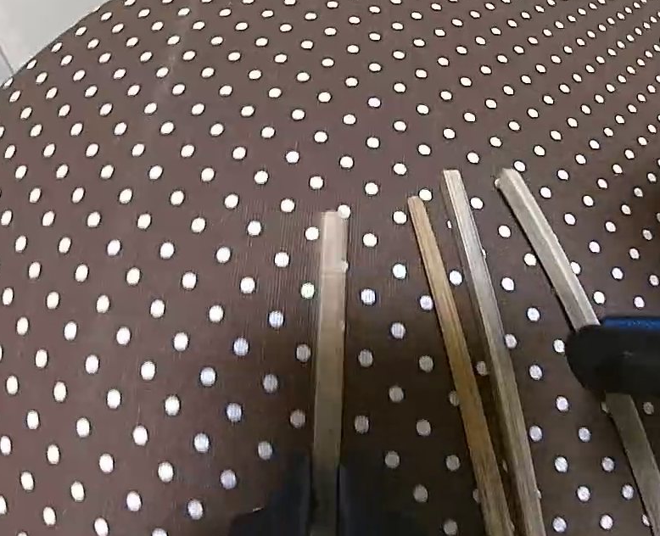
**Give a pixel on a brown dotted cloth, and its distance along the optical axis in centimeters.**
118,293, 14 cm

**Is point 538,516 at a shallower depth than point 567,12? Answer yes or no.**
Yes.

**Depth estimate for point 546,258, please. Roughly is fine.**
Approx. 15 cm.

